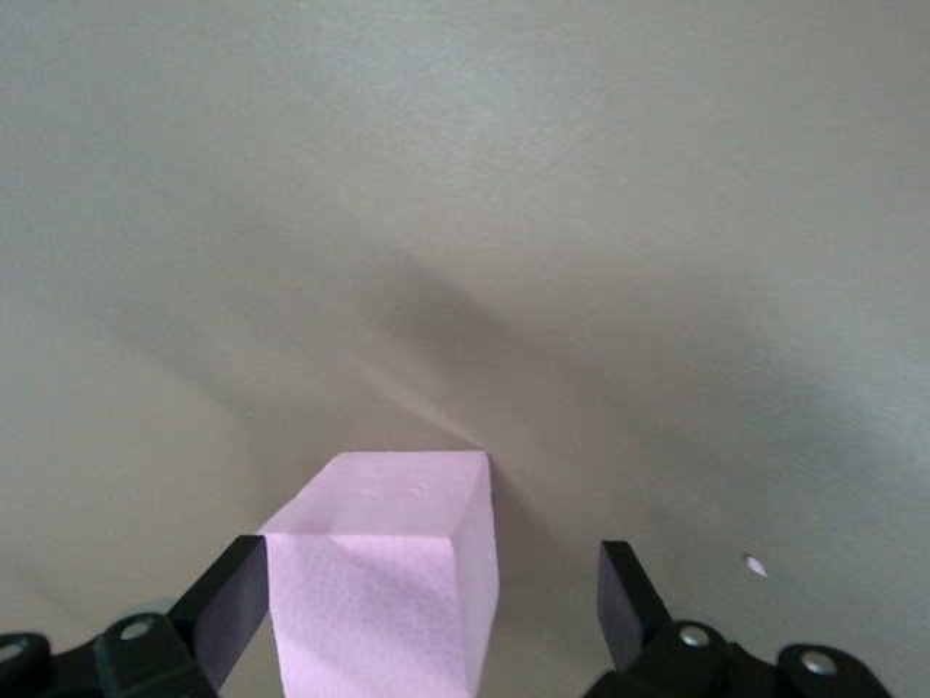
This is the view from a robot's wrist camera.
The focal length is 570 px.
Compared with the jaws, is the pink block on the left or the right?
left
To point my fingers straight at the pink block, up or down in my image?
up
